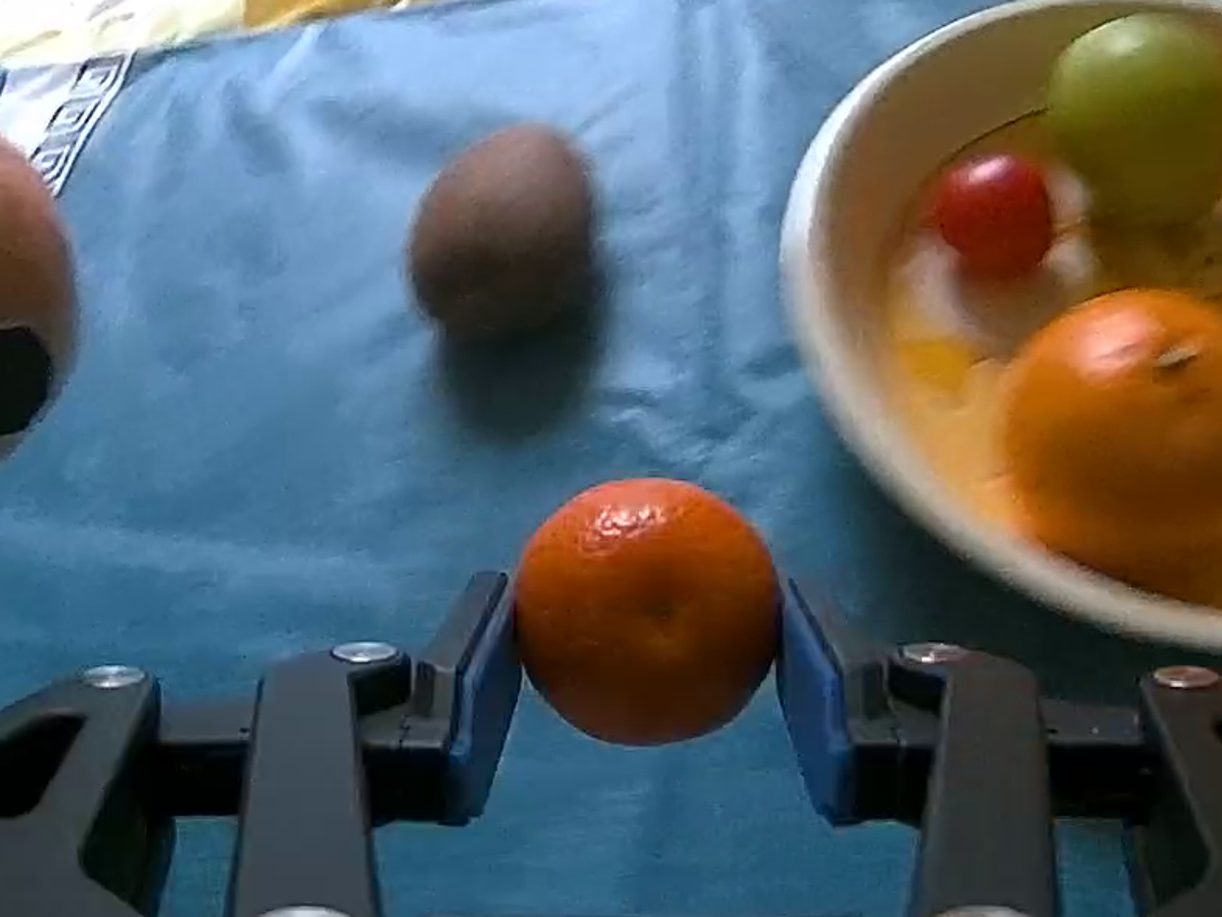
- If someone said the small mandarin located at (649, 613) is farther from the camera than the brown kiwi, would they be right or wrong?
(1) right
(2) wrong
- 2
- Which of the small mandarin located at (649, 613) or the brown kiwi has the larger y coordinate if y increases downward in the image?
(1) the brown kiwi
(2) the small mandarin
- 2
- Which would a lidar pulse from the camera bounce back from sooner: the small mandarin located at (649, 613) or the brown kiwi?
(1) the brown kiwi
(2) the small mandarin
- 2
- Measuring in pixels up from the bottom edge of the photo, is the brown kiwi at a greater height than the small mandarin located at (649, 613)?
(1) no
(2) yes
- 2
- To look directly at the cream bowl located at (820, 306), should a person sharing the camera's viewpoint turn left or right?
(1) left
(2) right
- 2
